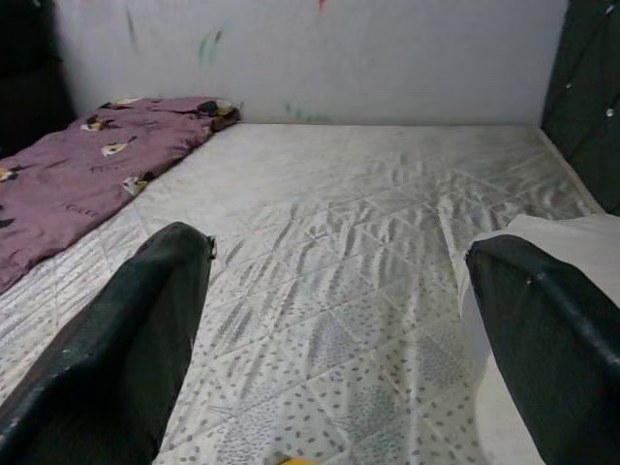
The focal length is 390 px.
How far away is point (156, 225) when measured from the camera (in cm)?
91.1

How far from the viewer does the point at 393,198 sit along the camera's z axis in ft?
3.04

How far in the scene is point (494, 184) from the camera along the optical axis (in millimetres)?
944

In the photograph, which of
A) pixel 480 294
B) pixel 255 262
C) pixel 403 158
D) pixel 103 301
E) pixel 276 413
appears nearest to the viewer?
pixel 103 301

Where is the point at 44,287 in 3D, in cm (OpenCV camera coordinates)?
(-49.8, 10.7, 75.1)

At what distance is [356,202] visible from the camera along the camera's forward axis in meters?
0.92

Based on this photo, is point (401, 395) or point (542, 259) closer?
point (542, 259)

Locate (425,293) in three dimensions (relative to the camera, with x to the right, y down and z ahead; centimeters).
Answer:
(19.4, 10.3, 65.6)

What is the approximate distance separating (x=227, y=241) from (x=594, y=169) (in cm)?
80.3

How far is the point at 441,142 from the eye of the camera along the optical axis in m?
1.19

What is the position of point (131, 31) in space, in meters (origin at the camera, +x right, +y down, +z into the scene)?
(-0.662, -0.746, 1.484)

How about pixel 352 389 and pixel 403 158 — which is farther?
pixel 403 158

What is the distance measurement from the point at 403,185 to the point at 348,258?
0.32 metres

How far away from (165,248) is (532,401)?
7.9cm

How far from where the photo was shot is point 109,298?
0.07 metres

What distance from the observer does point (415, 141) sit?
1.21m

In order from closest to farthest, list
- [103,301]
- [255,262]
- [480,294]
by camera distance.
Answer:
[103,301] < [480,294] < [255,262]

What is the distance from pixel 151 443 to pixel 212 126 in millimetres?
1442

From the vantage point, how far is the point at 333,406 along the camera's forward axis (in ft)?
1.62

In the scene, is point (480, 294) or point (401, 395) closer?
point (480, 294)

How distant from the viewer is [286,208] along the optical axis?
92.8cm

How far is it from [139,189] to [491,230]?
0.88m

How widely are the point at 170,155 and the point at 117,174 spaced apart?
171mm
